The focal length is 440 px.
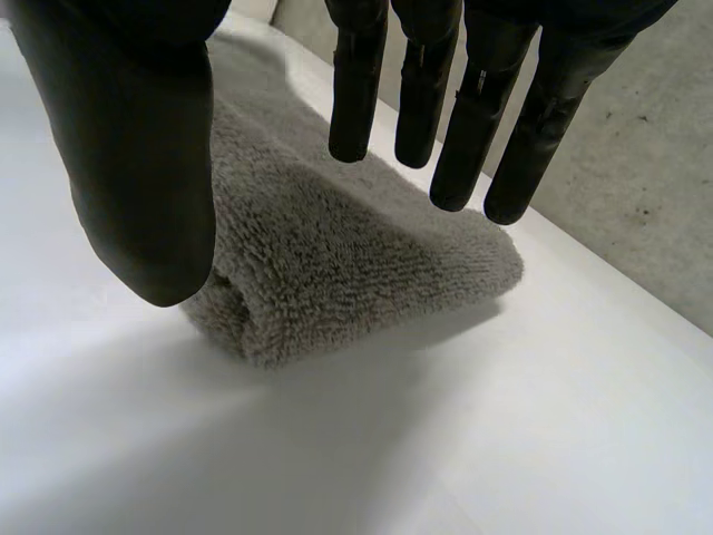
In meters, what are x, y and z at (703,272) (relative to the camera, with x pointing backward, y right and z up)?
(-0.525, 0.424, -0.011)

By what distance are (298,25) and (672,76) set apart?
2.170 ft

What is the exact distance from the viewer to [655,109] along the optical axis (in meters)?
0.537

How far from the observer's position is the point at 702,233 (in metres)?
0.522

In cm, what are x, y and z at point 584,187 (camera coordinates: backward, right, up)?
(-59.6, 31.6, 10.4)

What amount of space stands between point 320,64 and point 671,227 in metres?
0.614

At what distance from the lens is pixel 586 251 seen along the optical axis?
575mm

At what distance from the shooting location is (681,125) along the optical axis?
1.716 ft

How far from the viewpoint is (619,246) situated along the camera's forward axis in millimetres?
577

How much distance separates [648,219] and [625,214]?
0.088ft

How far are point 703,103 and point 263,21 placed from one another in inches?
30.18

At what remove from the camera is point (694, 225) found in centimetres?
52.6

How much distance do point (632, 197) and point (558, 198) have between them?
8.9cm

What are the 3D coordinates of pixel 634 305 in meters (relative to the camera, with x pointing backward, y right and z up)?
(-0.452, 0.293, -0.044)

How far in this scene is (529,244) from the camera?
0.462 metres

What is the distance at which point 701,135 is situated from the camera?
512mm

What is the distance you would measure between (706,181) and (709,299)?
0.465ft

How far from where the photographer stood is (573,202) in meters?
0.607
